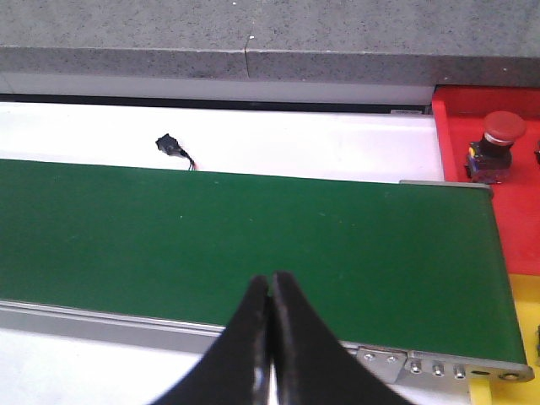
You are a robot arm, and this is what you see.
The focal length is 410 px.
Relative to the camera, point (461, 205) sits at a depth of 34.6 centimeters.
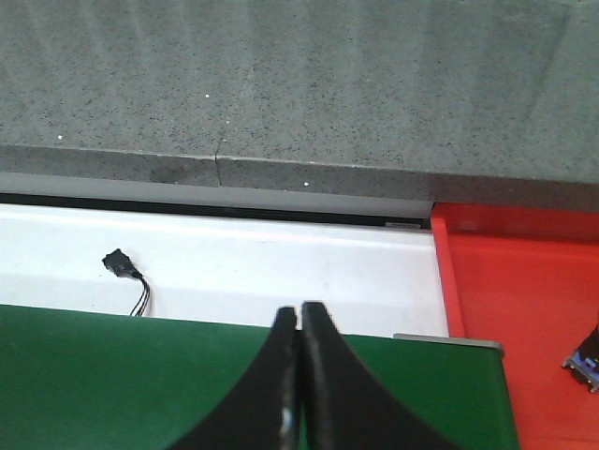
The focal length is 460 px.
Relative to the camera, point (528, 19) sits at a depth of 67.0 centimeters.
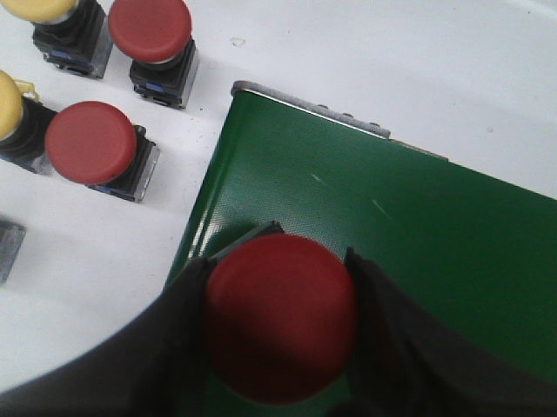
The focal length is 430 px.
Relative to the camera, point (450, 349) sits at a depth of 7.1 centimeters.
